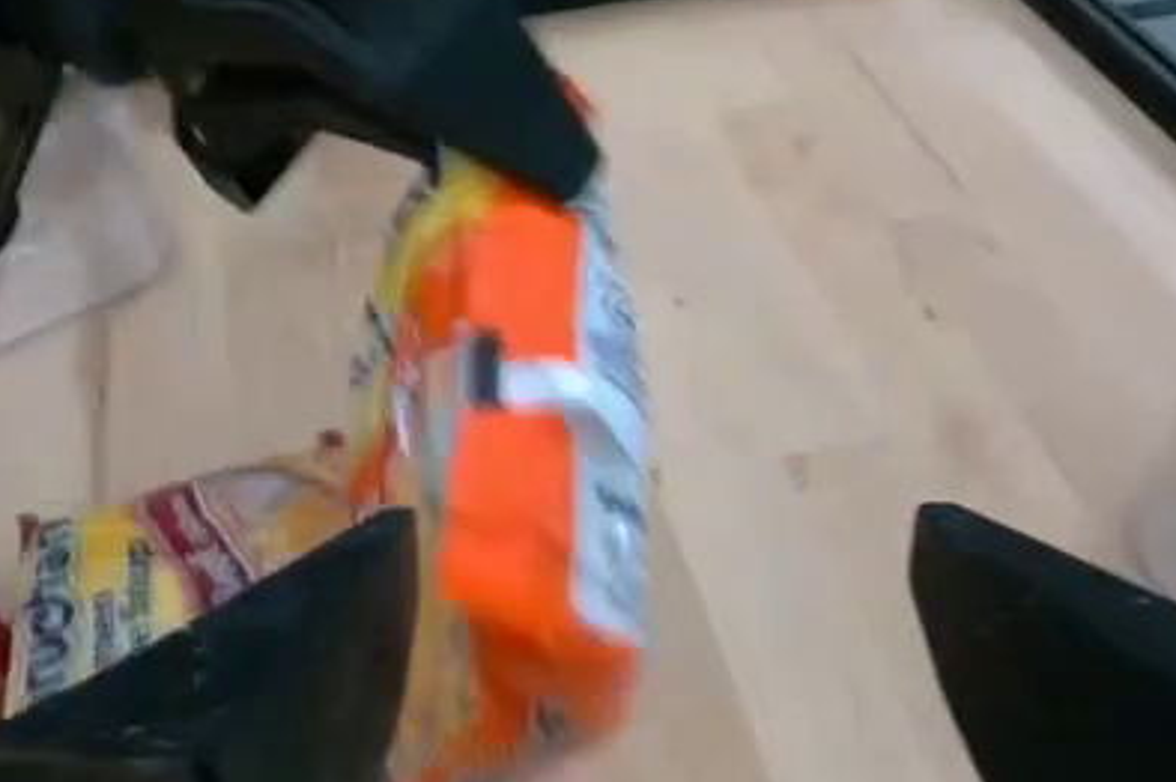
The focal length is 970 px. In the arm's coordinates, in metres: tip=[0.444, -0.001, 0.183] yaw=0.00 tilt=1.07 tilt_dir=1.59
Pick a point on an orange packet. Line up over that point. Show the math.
Orange packet: pixel (517, 482)
Going straight down, the gripper lands at: (657, 637)
Offset right in the picture ≈ -0.018 m
Offset up in the picture ≈ 0.019 m
Picture right, in the arm's axes = (cos(yaw), sin(yaw)) = (cos(0.00), sin(0.00)) = (1.000, 0.000)
Picture up, in the arm's axes = (-sin(yaw), cos(yaw)) = (0.000, 1.000)
Move = offset right × picture right + offset up × picture up = -0.018 × (1.000, 0.000) + 0.019 × (0.000, 1.000) = (-0.018, 0.019) m
Goal = tip + move = (0.444, -0.001) + (-0.018, 0.019) = (0.426, 0.018) m
Distance to move = √((-0.018)² + 0.019²) = 0.026 m
Lined up before moving (within 0.02 m)? 0.026 ≥ 0.02, so no
